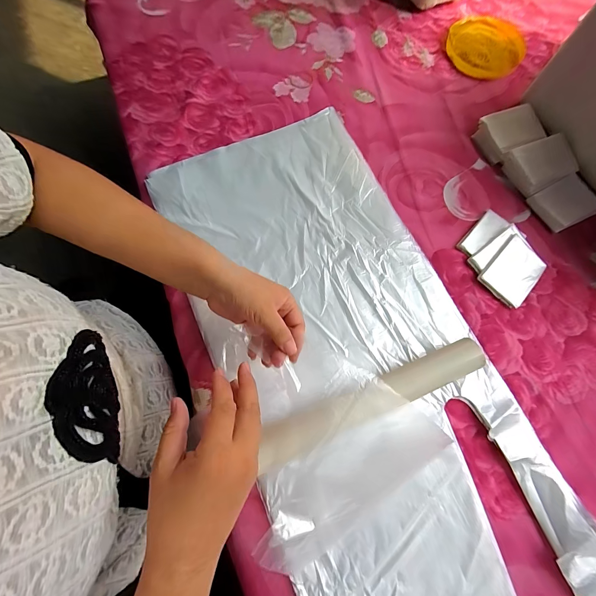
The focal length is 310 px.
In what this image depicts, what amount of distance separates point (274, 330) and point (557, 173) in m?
0.48

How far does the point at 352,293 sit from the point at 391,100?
1.141 feet

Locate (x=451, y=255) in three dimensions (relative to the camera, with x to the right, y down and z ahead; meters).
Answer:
(0.216, -0.059, 0.428)

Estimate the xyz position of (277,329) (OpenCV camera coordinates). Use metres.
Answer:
(-0.020, 0.031, 0.299)

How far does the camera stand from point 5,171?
23.8 cm

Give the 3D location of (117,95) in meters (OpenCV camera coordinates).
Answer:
(-0.308, -0.346, 0.522)

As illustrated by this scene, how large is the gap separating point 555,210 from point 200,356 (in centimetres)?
53.7

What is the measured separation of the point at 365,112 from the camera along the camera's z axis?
1.649 ft

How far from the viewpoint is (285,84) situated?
1.689 feet

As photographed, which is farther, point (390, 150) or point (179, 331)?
point (390, 150)

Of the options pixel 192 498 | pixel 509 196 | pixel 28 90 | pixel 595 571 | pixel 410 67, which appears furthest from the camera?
pixel 28 90

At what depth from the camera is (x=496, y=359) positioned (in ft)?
1.27

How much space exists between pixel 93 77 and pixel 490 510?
6.033 feet

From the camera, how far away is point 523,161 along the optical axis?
1.483 feet

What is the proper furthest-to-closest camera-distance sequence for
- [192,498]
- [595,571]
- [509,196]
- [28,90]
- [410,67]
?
1. [28,90]
2. [410,67]
3. [509,196]
4. [595,571]
5. [192,498]

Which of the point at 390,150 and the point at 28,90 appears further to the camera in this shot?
the point at 28,90

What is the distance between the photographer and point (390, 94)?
510 millimetres

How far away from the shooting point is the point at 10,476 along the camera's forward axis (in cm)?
18.1

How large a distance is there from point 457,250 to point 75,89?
1.71 meters

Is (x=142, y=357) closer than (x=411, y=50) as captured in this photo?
Yes

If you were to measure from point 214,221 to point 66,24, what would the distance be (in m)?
1.69

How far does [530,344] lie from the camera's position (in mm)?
393

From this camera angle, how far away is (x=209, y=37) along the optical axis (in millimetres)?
543
